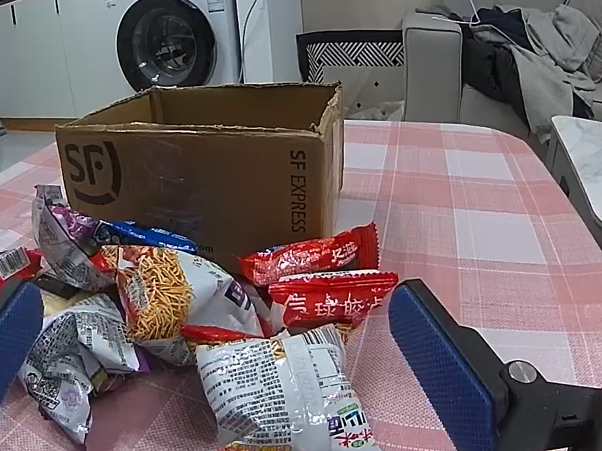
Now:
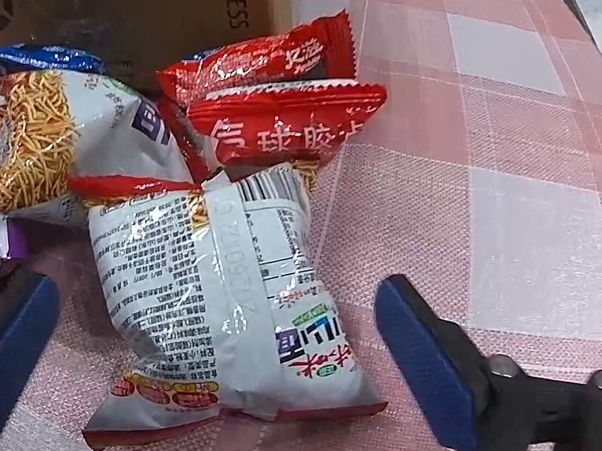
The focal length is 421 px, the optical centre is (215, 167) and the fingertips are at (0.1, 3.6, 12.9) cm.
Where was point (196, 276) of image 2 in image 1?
[278, 384]
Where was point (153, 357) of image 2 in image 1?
[250, 430]
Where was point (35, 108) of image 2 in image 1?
[162, 274]
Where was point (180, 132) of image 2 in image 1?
[254, 303]
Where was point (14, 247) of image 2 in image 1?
[141, 365]
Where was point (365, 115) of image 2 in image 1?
[384, 293]
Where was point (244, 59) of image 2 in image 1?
[303, 254]
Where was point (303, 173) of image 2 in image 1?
[341, 332]
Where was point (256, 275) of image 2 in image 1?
[316, 385]
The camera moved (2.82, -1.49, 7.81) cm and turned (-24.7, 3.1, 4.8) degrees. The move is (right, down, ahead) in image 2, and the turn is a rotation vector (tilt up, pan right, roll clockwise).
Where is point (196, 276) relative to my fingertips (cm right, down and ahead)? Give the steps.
Match in image 1: (278, 384)
Lens distortion: too large to triangulate
Estimated depth ≈ 11.4 cm
Right of the camera = (x - centre x) * depth / focal length = (196 - 215) * 11.4 / 421 = -0.5 cm
Down from the camera = (y - centre y) * depth / focal length = (276 - 167) * 11.4 / 421 = 3.0 cm
From the fingertips = (right, down, depth) - fingertips = (-0.5, 3.0, 11.4) - (0.1, 3.6, 12.9) = (-0.6, -0.6, -1.5) cm
Between the fingers? yes
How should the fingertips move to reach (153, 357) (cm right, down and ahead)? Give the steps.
Match in image 1: (250, 430)
Lens distortion: too large to triangulate
Estimated depth ≈ 10.5 cm
Right of the camera ≈ -1.7 cm
Down from the camera ≈ 5.2 cm
From the fingertips = (right, down, depth) - fingertips = (-1.7, 5.2, 10.5) - (0.1, 3.6, 12.9) = (-1.8, 1.6, -2.4) cm
Between the fingers? maybe
